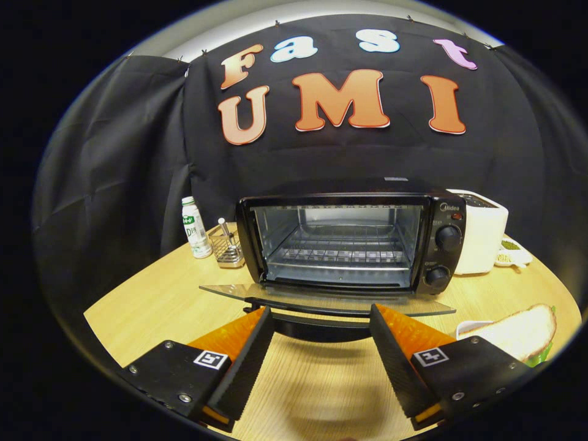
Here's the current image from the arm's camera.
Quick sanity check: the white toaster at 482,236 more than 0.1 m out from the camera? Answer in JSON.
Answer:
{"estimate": true}
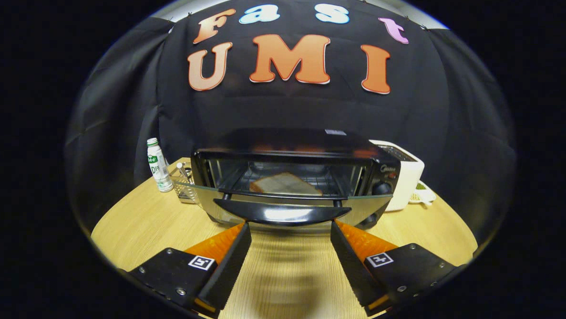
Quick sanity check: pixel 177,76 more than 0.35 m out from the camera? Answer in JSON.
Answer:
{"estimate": true}
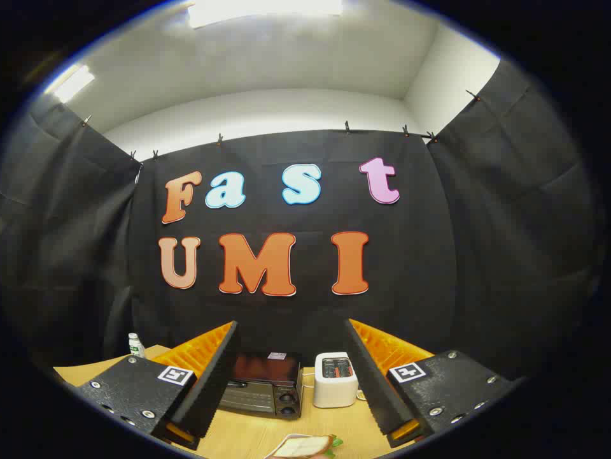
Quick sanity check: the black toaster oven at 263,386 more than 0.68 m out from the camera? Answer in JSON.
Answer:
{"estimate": false}
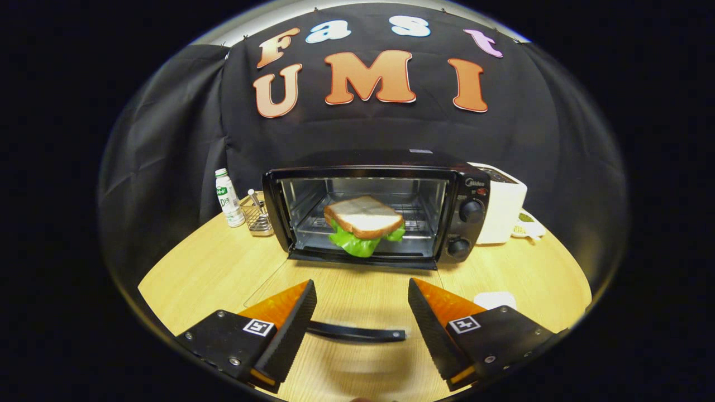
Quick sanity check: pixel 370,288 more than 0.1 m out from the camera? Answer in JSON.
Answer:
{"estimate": true}
